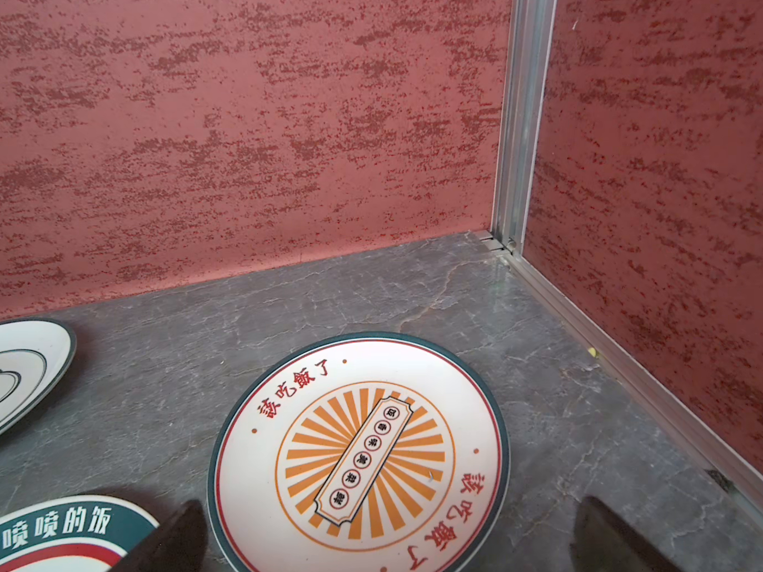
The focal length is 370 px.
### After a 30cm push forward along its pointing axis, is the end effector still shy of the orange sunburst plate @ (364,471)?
Nope.

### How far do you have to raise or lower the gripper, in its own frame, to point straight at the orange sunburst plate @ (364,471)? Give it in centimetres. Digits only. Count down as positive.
9.7

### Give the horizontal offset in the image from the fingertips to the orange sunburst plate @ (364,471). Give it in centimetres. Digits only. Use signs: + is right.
-1.0

